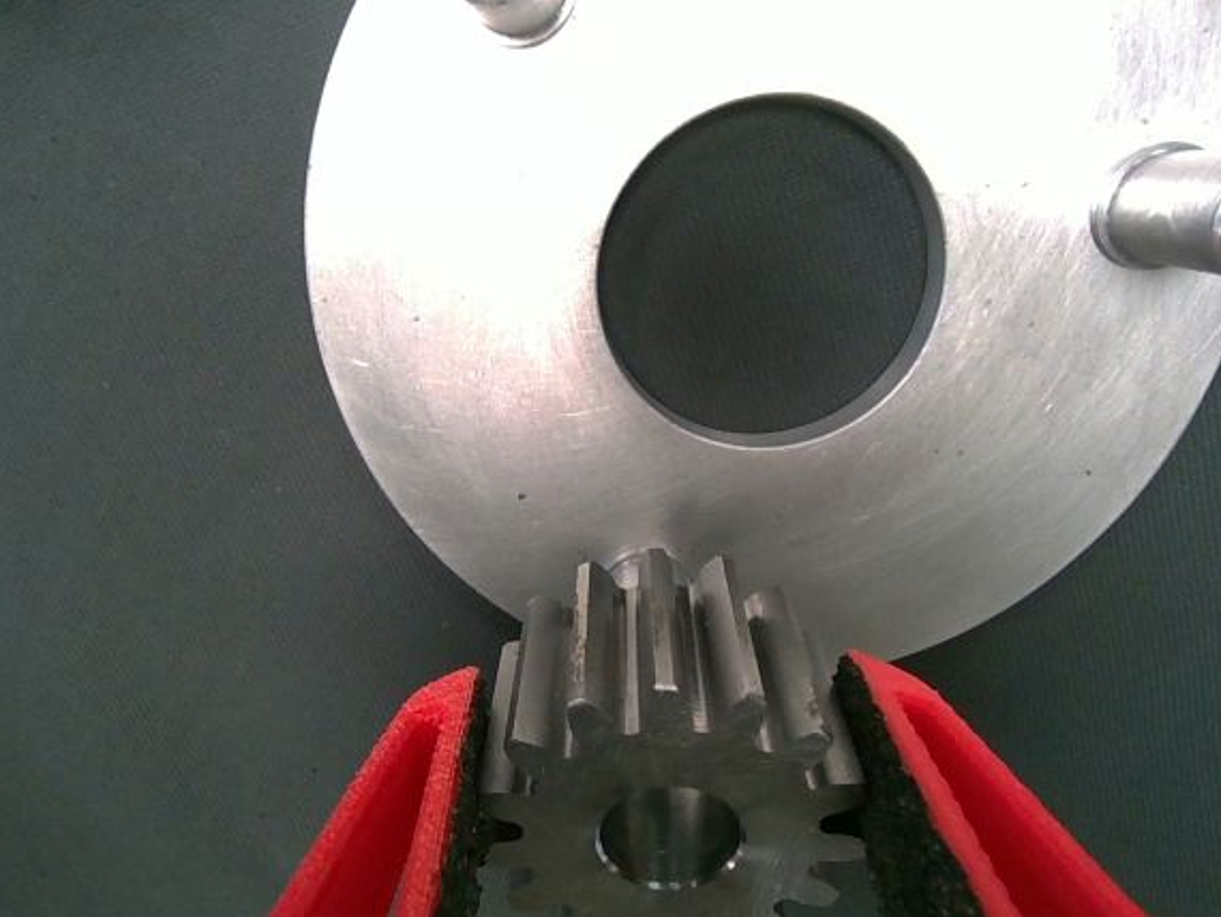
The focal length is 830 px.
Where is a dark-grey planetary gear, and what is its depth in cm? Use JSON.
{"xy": [671, 755], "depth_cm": 8.1}
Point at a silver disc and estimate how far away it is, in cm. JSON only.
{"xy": [476, 155], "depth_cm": 11.5}
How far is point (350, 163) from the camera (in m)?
0.116
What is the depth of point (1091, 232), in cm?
11.4
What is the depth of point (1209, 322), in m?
0.117
